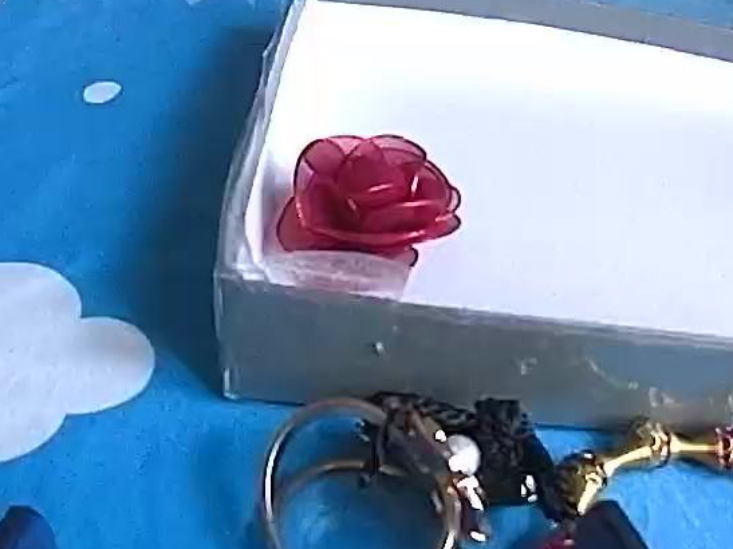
- Compute the depth of the red rose brooch at 366,196 in camera coordinates.
- 0.188 m.
- Hey, how wide's the red rose brooch at 366,196?
- 0.040 m.
